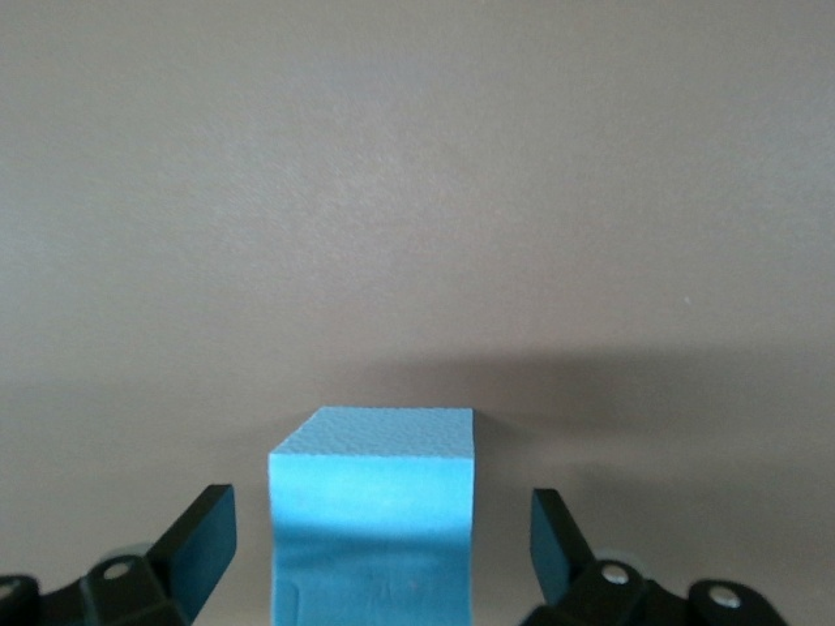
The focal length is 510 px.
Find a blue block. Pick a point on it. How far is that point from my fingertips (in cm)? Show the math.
Where the fingertips would meet: pixel (387, 498), depth ~ 16.4 cm
Blue block: pixel (372, 457), depth ~ 13.9 cm
Ahead = object depth - fingertip depth = 13.9 - 16.4 = -2.5 cm
Right of the fingertips ~ -0.3 cm
Down from the fingertips ~ -2.1 cm
Distance = sqrt(ahead**2 + right**2 + down**2) = sqrt((-2.5)**2 + (-0.3)**2 + (-2.1)**2) = 3.3 cm
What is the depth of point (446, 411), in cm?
19.0
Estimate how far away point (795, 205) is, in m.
0.180
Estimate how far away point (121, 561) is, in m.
0.109
